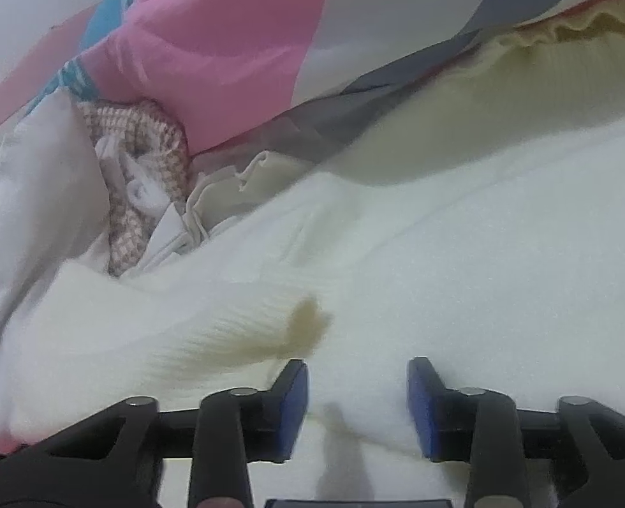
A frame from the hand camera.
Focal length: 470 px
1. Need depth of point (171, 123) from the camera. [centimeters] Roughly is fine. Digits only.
42
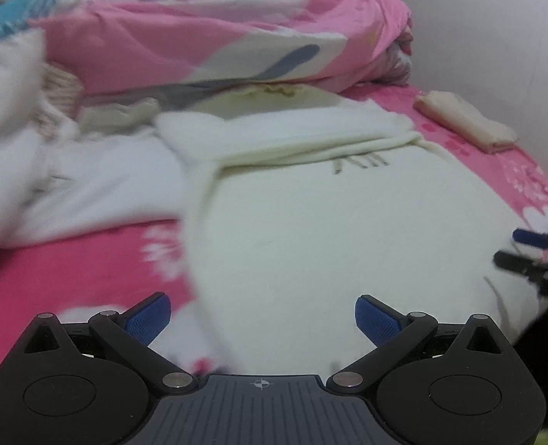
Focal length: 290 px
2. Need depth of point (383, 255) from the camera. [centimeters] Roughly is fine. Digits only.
24
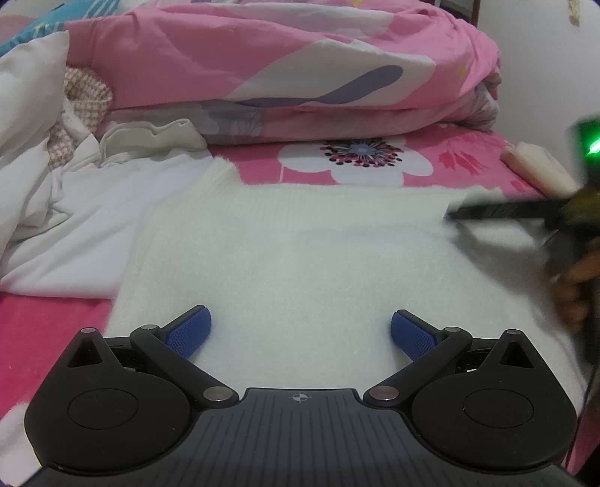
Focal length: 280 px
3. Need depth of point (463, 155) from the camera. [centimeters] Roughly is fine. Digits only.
47
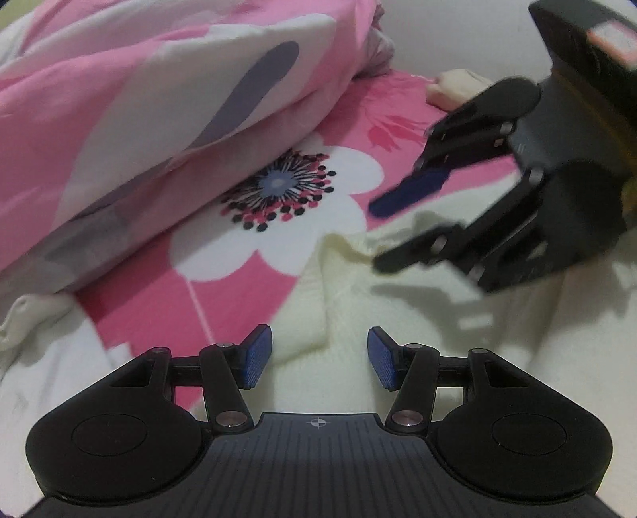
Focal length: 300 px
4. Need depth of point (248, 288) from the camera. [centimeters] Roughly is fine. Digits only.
21
